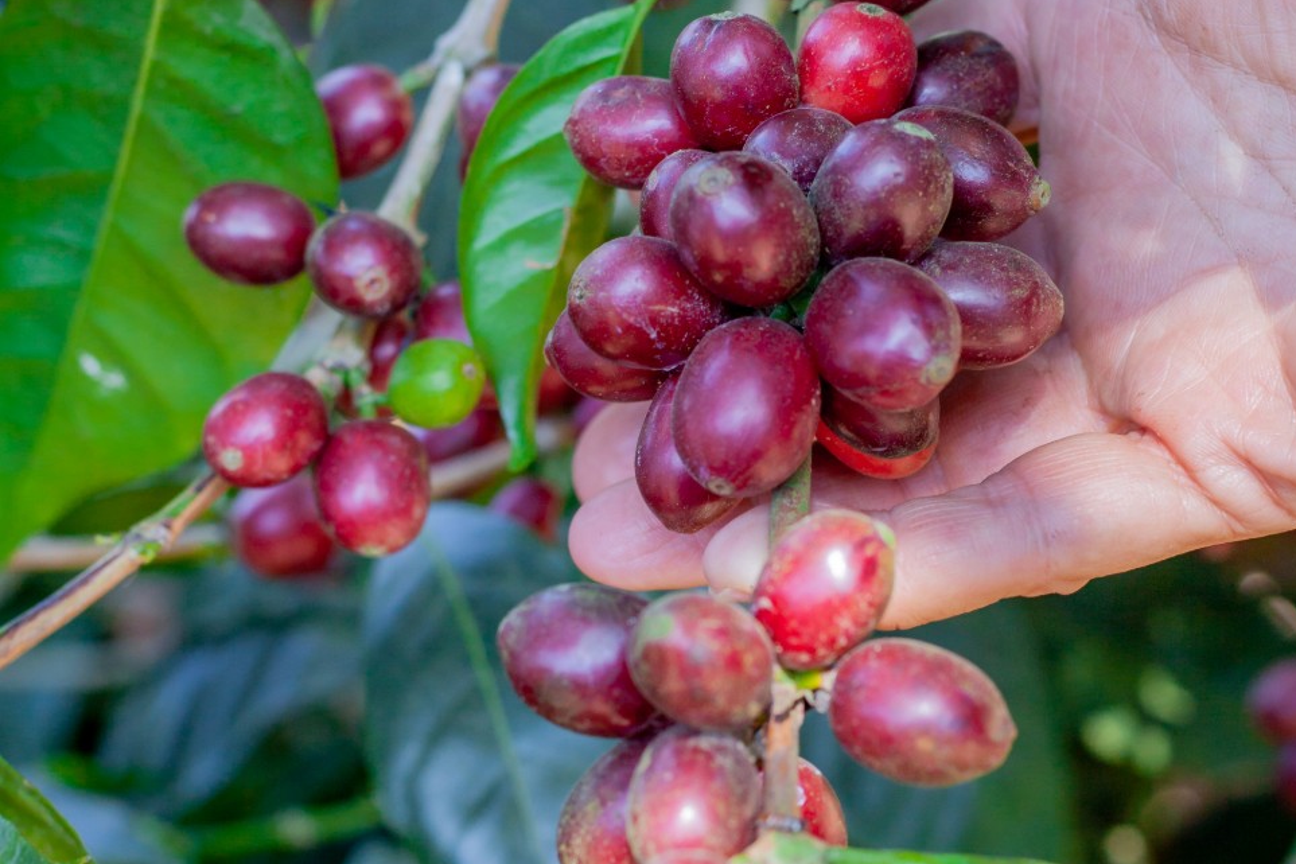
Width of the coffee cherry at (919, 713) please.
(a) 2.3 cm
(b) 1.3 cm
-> (b) 1.3 cm
